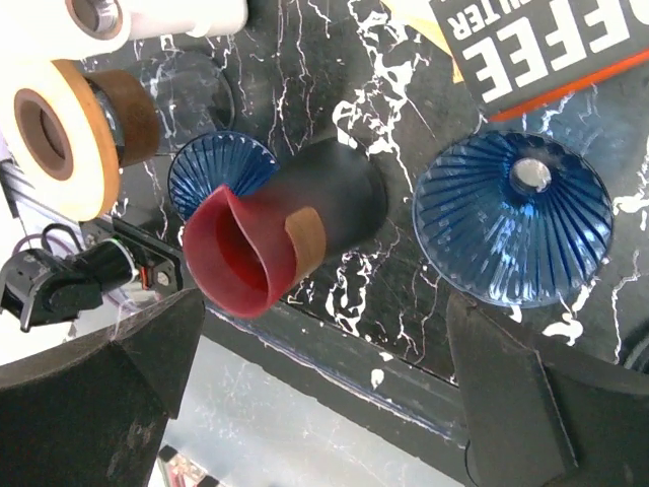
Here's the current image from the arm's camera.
- How much lateral travel brings the tool tip in line with the filter near (512, 207)? Reply in plain English.
- 4.4 inches right or so.
- How much more forward travel do the fingers need to be level with the filter near (512, 207)? Reply in plain English.
- 4.3 inches.
